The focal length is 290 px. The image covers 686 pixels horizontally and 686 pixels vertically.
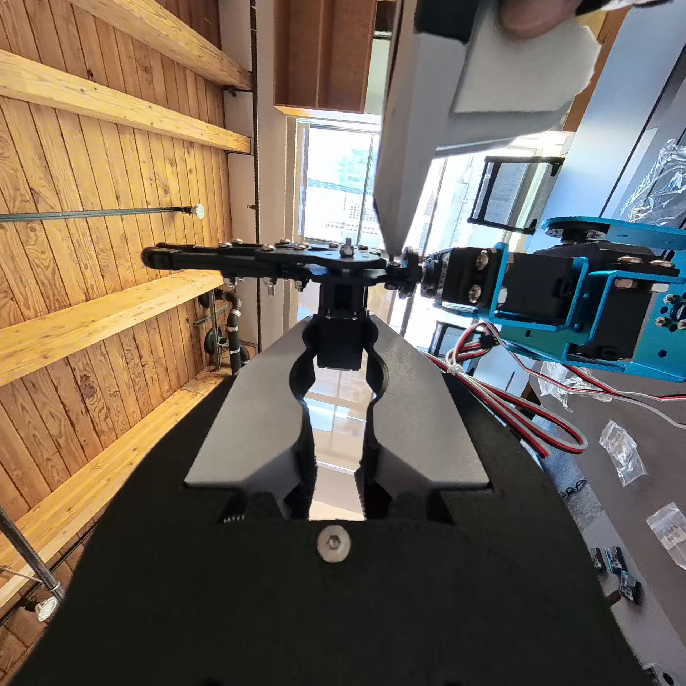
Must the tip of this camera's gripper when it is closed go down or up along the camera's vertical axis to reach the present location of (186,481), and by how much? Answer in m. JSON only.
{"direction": "down", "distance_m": 0.045}

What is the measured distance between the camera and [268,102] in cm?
279.1

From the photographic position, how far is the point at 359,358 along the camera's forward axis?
4.94 inches

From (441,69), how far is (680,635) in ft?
1.752

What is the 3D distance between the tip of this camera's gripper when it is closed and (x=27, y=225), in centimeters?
234.1

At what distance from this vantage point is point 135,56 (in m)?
1.963

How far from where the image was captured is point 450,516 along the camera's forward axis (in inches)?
2.27

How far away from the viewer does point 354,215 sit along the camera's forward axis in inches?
132.99

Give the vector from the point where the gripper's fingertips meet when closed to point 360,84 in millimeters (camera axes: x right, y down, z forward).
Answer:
(151, -2229, 2344)

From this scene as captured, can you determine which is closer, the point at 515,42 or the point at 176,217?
the point at 515,42

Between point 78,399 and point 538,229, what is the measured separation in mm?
3267

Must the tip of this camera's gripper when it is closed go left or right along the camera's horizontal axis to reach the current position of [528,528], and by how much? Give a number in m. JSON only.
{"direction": "right", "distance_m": 0.036}

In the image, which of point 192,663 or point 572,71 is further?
point 572,71

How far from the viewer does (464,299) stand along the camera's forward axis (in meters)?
0.103

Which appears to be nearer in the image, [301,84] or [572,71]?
[572,71]

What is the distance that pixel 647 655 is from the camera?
0.636m

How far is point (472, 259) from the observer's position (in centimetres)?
10.0

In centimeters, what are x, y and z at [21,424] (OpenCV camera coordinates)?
(-195.5, 49.9, 175.1)

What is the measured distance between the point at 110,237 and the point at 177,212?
712 mm

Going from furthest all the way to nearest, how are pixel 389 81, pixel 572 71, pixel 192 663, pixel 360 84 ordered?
pixel 360 84
pixel 389 81
pixel 572 71
pixel 192 663

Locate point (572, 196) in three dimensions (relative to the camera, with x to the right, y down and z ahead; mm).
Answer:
(1139, -726, 1425)

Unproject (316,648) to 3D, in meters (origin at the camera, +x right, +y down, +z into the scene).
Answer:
(-0.004, 0.042, 0.040)

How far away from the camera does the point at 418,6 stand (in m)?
0.072

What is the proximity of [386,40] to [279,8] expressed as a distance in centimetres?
90.1

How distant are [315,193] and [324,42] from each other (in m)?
1.234

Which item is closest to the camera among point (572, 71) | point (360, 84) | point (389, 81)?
point (572, 71)

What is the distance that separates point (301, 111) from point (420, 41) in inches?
128.60
